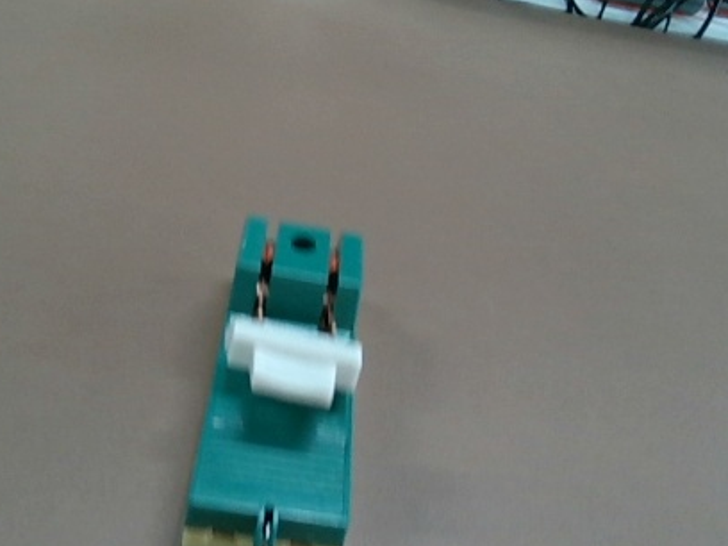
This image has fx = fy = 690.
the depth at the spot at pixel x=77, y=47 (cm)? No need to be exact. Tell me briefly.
In camera coordinates, the spot at pixel x=77, y=47 has a depth of 39 cm.
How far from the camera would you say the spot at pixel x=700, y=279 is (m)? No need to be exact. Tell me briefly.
The spot at pixel x=700, y=279 lies at roughly 0.34 m from the camera.
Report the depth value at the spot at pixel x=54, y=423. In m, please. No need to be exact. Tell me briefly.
The camera sees the spot at pixel x=54, y=423 at a depth of 0.21 m.
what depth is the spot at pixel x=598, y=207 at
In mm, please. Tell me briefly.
From where the picture was taken, the spot at pixel x=598, y=207 is about 374 mm away.
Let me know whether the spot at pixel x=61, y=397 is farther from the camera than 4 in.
Yes.
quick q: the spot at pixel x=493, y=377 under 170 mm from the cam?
No.
